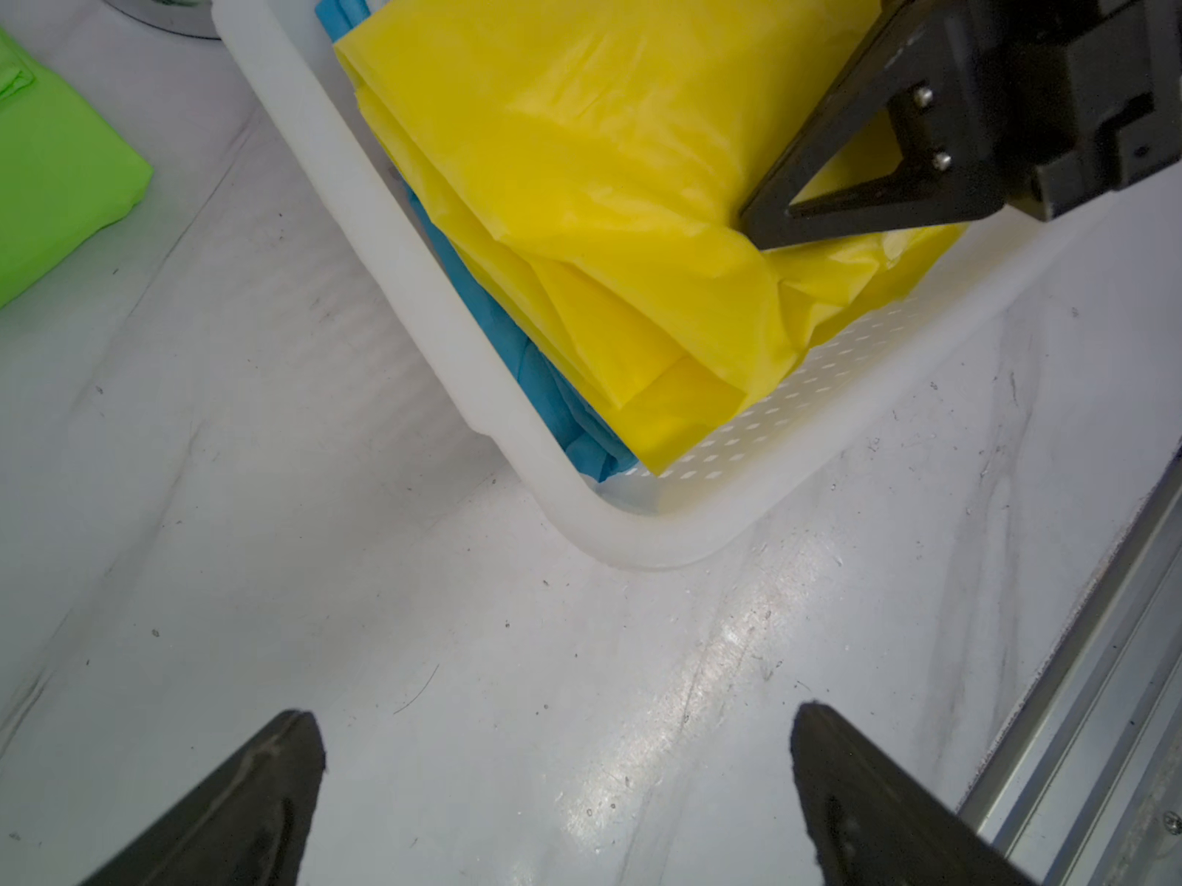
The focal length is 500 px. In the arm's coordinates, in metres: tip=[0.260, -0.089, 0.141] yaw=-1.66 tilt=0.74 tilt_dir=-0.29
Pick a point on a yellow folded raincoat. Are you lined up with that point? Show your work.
Yellow folded raincoat: pixel (575, 154)
Where the gripper would land if lowered vertically: (481, 644)
Error right in the image ≈ 0.016 m
Error up in the image ≈ 0.140 m
Image right, in the arm's axes = (cos(yaw), sin(yaw)) = (cos(-1.66), sin(-1.66)) = (-0.089, -0.996)
Image up, in the arm's axes = (-sin(yaw), cos(yaw)) = (0.996, -0.089)
Move = error right * image right + error up * image up = 0.016 * (-0.089, -0.996) + 0.140 * (0.996, -0.089) = (0.138, -0.028) m
New position = tip + move = (0.260, -0.089) + (0.138, -0.028) = (0.398, -0.117) m
Length of the move = sqrt(0.138^2 + (-0.028)^2) = 0.141 m
Lined up (within 0.02 m)? 0.141 >= 0.02, so no
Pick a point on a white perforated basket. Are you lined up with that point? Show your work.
White perforated basket: pixel (392, 254)
Where the gripper would land if lowered vertically: (481, 644)
Error right in the image ≈ -0.036 m
Error up in the image ≈ 0.107 m
Image right, in the arm's axes = (cos(yaw), sin(yaw)) = (cos(-1.66), sin(-1.66)) = (-0.089, -0.996)
Image up, in the arm's axes = (-sin(yaw), cos(yaw)) = (0.996, -0.089)
Move = error right * image right + error up * image up = -0.036 * (-0.089, -0.996) + 0.107 * (0.996, -0.089) = (0.110, 0.026) m
New position = tip + move = (0.260, -0.089) + (0.110, 0.026) = (0.370, -0.063) m
Length of the move = sqrt(0.110^2 + 0.026^2) = 0.113 m
Lined up (within 0.02 m)? 0.113 >= 0.02, so no
